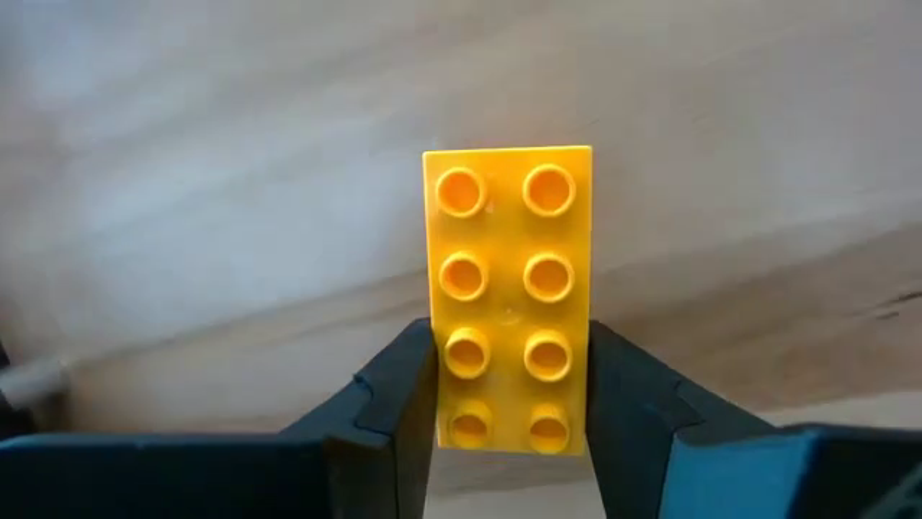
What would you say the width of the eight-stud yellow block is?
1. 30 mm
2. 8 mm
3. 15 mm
1.
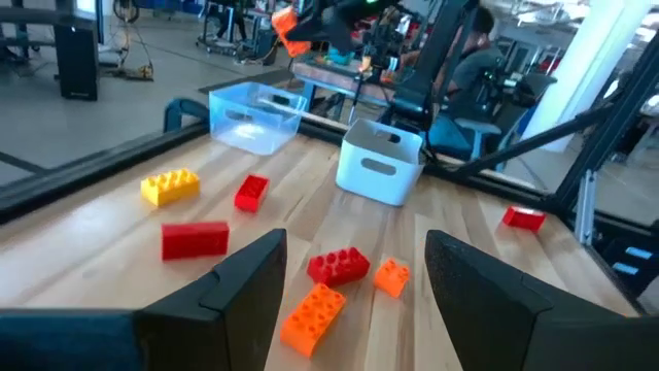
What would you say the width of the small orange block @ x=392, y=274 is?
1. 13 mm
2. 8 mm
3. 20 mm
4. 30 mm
4.
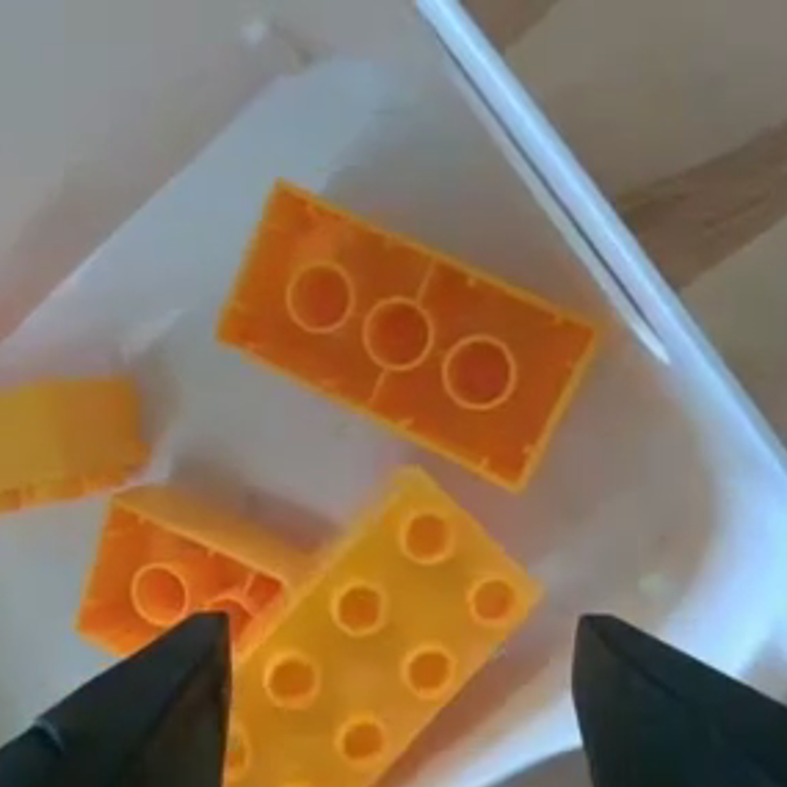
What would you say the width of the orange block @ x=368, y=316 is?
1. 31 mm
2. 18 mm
1.
